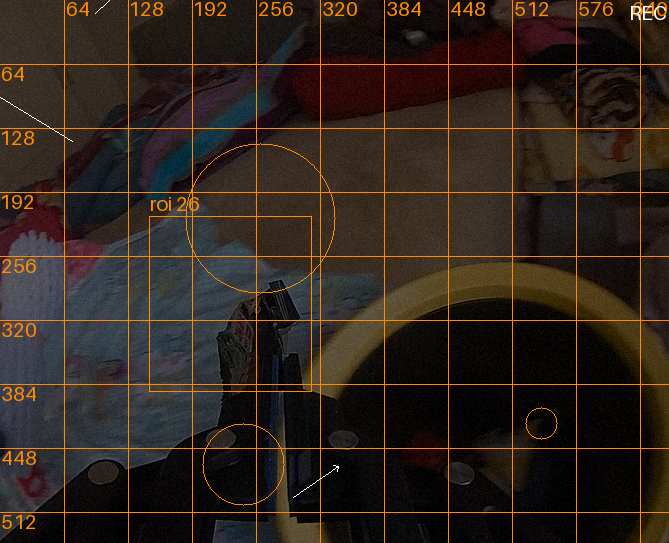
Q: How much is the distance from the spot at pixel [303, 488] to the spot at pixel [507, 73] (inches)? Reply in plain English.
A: That's roughly 31.5 in.
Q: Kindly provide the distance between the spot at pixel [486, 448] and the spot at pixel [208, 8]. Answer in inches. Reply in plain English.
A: I get 77.5 in.
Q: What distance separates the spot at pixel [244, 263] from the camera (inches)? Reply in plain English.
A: 16.9 in, roughly.
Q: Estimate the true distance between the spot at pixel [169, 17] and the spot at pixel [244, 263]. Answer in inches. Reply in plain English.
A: Around 76.6 in, point to point.
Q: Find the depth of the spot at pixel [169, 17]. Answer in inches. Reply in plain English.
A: 61.3 in.
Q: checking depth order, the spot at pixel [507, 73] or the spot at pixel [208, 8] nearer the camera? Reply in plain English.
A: The spot at pixel [507, 73] is the nearer one.
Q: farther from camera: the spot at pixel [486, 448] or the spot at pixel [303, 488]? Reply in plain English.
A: Probably the spot at pixel [486, 448].
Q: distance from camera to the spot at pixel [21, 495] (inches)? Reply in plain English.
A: Maybe 10.1 in.
